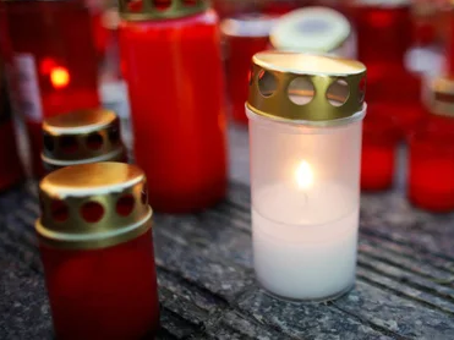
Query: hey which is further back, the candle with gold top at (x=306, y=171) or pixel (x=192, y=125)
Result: pixel (x=192, y=125)
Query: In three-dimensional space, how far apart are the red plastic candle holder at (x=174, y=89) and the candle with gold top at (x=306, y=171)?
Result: 4.7in
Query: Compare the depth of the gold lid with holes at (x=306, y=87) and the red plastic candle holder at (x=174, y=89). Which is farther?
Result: the red plastic candle holder
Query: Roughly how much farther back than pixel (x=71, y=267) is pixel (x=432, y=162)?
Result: 5.6in
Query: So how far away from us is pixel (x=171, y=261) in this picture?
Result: 14.5in
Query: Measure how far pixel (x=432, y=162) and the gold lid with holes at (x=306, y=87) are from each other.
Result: 6.2in
